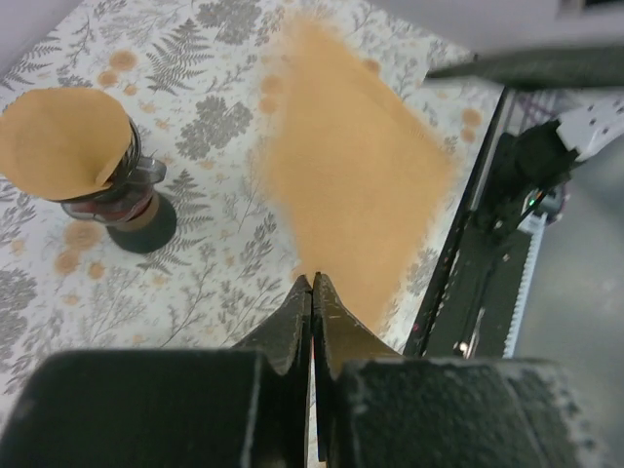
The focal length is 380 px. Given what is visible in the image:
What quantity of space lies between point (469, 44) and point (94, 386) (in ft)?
2.98

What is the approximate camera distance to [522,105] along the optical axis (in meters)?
0.71

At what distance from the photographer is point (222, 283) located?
0.53 m

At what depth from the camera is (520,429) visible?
30 mm

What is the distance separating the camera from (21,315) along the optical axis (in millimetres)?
472

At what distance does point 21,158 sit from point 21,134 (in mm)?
23

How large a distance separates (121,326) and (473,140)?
0.62 metres

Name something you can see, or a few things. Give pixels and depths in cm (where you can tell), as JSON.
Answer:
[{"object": "tan lid", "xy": [69, 146], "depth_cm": 31.9}, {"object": "filter", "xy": [356, 185]}]

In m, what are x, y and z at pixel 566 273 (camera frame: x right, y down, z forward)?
(0.404, 0.062, 0.615)

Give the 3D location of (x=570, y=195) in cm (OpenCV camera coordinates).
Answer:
(44.0, -6.9, 65.9)

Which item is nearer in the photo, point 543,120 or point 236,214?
point 236,214

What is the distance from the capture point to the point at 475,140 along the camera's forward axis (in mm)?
668

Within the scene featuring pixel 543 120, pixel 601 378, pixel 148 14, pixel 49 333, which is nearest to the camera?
pixel 49 333

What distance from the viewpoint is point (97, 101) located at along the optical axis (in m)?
0.33

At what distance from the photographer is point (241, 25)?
66.0 cm

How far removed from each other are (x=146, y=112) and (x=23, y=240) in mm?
246

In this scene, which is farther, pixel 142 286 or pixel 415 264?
pixel 415 264

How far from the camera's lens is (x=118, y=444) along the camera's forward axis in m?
0.03
